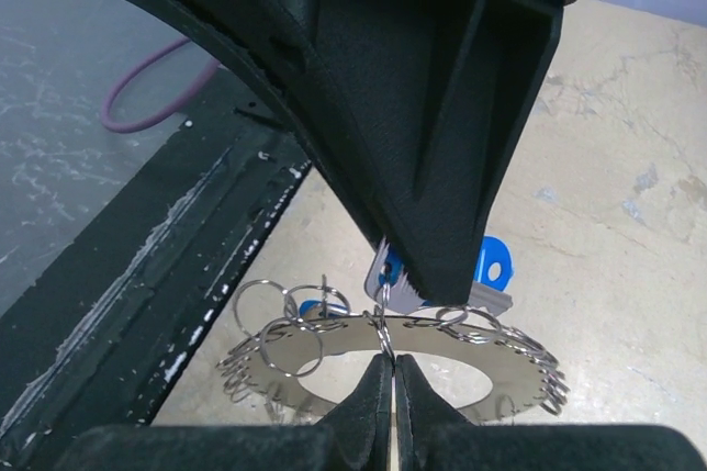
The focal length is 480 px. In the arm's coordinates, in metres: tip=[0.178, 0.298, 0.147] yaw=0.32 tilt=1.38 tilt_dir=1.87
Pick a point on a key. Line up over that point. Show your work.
Key: pixel (492, 264)
Going straight down, the gripper lands at: (394, 354)
Gap right in the image: about 0.029 m
Gap up in the image: about 0.024 m
Image right, in the arm's axes = (cos(yaw), sin(yaw)) = (cos(0.32), sin(0.32)) = (0.949, 0.315)
Image up, in the arm's axes = (-sin(yaw), cos(yaw)) = (-0.315, 0.949)
Move = gap right * image right + gap up * image up = 0.029 * (0.949, 0.315) + 0.024 * (-0.315, 0.949) = (0.020, 0.032) m
Goal = tip + move = (0.178, 0.298) + (0.020, 0.032) = (0.198, 0.330) m
Distance to move = sqrt(0.020^2 + 0.032^2) = 0.038 m
Already lined up (within 0.02 m)? 0.038 >= 0.02, so no
